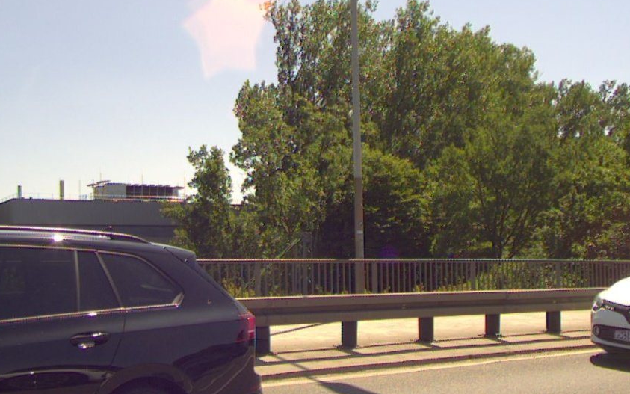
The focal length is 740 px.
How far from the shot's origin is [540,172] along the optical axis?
152 feet

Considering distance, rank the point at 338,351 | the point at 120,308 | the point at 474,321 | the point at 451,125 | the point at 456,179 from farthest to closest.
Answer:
1. the point at 451,125
2. the point at 456,179
3. the point at 474,321
4. the point at 338,351
5. the point at 120,308

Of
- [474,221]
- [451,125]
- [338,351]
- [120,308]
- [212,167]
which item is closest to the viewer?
[120,308]

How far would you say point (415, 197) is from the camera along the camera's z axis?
5180 cm

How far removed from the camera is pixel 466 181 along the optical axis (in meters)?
47.1

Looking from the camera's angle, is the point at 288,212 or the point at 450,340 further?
the point at 288,212

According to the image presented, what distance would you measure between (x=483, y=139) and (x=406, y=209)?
716 centimetres

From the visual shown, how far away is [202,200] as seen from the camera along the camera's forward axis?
151ft

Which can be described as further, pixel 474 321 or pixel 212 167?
pixel 212 167

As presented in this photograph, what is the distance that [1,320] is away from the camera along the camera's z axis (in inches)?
137

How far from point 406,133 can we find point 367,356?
67659 millimetres

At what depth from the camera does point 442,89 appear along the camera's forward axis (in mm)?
74313

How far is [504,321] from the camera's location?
1202 centimetres

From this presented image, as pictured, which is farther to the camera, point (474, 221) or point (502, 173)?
point (474, 221)

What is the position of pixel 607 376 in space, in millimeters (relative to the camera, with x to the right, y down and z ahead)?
(3016, 1819, 8227)

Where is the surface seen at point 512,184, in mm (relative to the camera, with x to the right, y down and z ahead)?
(11562, -672, 46477)

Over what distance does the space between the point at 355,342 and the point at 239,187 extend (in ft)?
112

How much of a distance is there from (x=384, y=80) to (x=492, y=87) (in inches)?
513

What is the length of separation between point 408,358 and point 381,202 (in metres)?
42.0

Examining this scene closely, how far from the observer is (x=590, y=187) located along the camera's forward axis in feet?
131

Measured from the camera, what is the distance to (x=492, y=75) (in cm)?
7134

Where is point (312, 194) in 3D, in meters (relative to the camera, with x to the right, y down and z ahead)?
(-0.32, -0.11, 49.08)

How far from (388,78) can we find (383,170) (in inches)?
860
